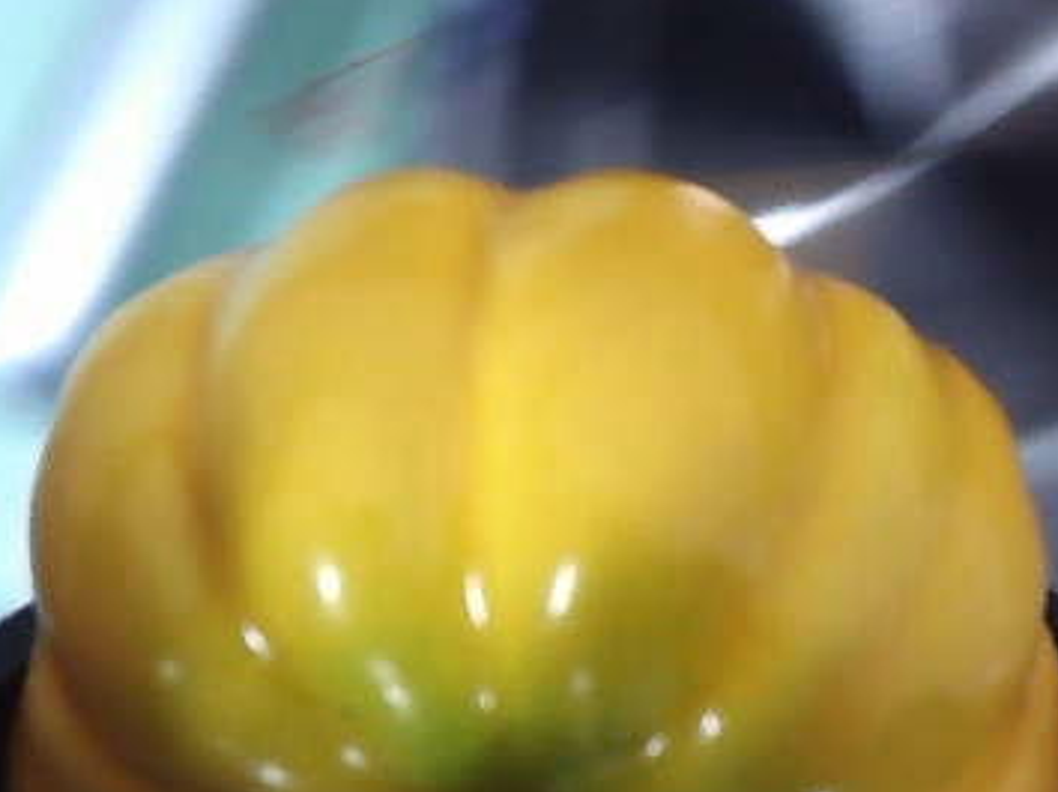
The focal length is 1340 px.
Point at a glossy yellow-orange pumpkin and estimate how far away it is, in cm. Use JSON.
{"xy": [545, 524], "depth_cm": 7.3}
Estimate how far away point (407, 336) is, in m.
0.081
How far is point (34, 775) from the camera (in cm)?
8.8
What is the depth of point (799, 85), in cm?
21.2
